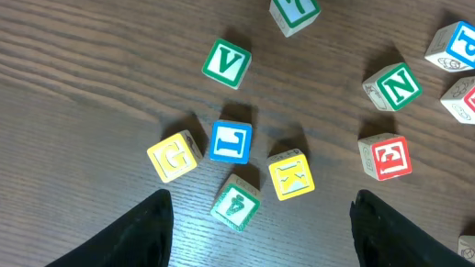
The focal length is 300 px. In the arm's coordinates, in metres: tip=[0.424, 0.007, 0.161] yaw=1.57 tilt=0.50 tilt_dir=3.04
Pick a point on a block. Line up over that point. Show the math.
Block: pixel (296, 10)
Spot straight below the gripper: (248, 152)
Offset right in the picture: about 0.037 m
Offset up in the picture: about 0.113 m
Picture right, in the arm's axes = (cos(yaw), sin(yaw)) = (cos(1.57), sin(1.57)) = (0.001, 1.000)
Picture up, in the arm's axes = (-sin(yaw), cos(yaw)) = (-1.000, 0.001)
Move = offset right * picture right + offset up * picture up = 0.037 * (0.001, 1.000) + 0.113 * (-1.000, 0.001) = (-0.113, 0.037) m
New position = tip + move = (0.424, 0.007) + (-0.113, 0.037) = (0.311, 0.044) m
Distance to move = sqrt((-0.113)^2 + 0.037^2) = 0.119 m
Lined up to begin with (within 0.02 m)? 0.119 >= 0.02, so no
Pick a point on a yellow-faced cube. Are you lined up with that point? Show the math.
Yellow-faced cube: pixel (175, 155)
Spot straight below the gripper: (248, 152)
Offset right in the picture: about -0.056 m
Offset up in the picture: about -0.002 m
Picture right, in the arm's axes = (cos(yaw), sin(yaw)) = (cos(1.57), sin(1.57)) = (0.001, 1.000)
Picture up, in the arm's axes = (-sin(yaw), cos(yaw)) = (-1.000, 0.001)
Move = offset right * picture right + offset up * picture up = -0.056 * (0.001, 1.000) + (-0.002) * (-1.000, 0.001) = (0.002, -0.056) m
New position = tip + move = (0.424, 0.007) + (0.002, -0.056) = (0.426, -0.049) m
Distance to move = sqrt(0.002^2 + (-0.056)^2) = 0.056 m
Lined up (within 0.02 m)? 0.056 >= 0.02, so no
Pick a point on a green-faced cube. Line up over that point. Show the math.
Green-faced cube: pixel (391, 87)
Spot straight below the gripper: (248, 152)
Offset right in the picture: about 0.114 m
Offset up in the picture: about 0.052 m
Picture right, in the arm's axes = (cos(yaw), sin(yaw)) = (cos(1.57), sin(1.57)) = (0.001, 1.000)
Picture up, in the arm's axes = (-sin(yaw), cos(yaw)) = (-1.000, 0.001)
Move = offset right * picture right + offset up * picture up = 0.114 * (0.001, 1.000) + 0.052 * (-1.000, 0.001) = (-0.052, 0.114) m
New position = tip + move = (0.424, 0.007) + (-0.052, 0.114) = (0.372, 0.121) m
Distance to move = sqrt((-0.052)^2 + 0.114^2) = 0.125 m
Lined up to begin with (within 0.02 m)? 0.125 >= 0.02, so no
